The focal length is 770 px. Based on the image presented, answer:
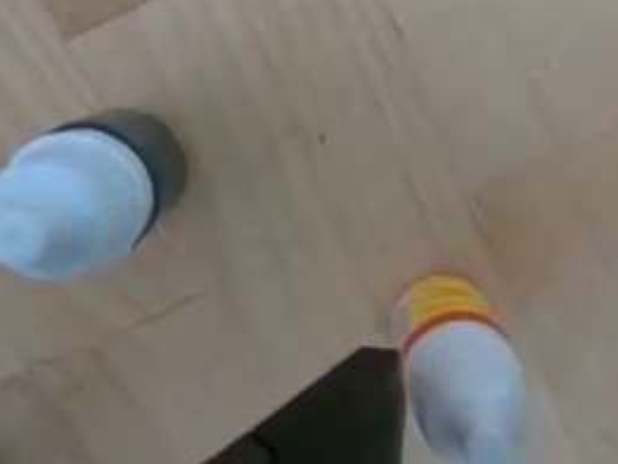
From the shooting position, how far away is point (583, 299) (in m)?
0.131

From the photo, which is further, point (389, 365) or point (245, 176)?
point (245, 176)

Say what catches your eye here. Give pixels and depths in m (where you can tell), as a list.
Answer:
- dark-bodied bottle [74, 195]: 0.095 m
- yellow-orange band [448, 299]

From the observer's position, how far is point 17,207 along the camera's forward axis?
0.300 feet

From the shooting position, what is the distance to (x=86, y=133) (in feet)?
0.342

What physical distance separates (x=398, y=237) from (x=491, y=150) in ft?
0.073

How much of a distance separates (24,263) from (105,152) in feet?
0.057

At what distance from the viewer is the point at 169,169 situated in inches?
4.82

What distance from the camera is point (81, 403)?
142 mm

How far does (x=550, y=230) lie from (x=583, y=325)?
0.019 metres

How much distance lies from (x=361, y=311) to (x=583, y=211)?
0.043m

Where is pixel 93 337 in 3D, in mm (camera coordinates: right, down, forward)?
(-36, 18, 140)

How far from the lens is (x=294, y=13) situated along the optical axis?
12.7 cm

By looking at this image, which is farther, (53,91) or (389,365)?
(53,91)

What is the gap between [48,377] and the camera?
0.142 metres

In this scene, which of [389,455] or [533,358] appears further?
[533,358]

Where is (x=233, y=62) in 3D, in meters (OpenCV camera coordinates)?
(-0.012, -0.028, 0.130)

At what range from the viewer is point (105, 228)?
0.098 meters
